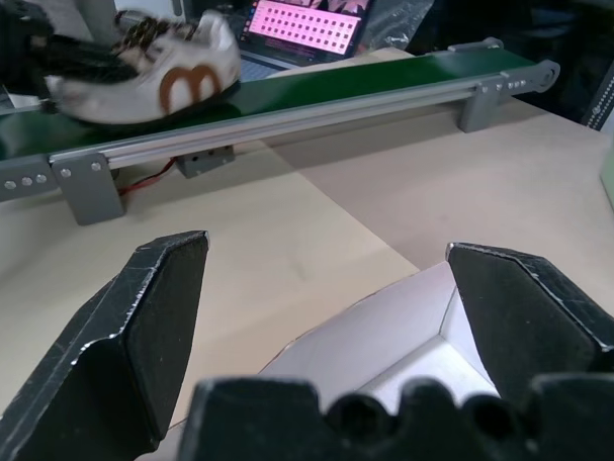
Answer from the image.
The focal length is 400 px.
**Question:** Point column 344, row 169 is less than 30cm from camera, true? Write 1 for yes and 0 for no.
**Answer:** 0

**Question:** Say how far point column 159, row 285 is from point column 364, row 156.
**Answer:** 426mm

